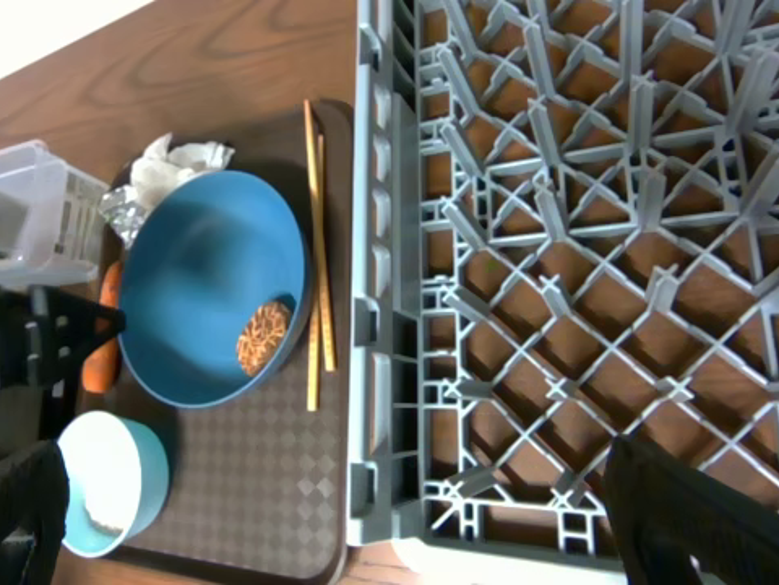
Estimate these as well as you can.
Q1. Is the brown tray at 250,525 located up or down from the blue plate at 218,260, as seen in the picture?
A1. down

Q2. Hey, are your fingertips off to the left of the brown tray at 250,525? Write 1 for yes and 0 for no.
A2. 0

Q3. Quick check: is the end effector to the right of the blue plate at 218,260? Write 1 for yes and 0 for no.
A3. 1

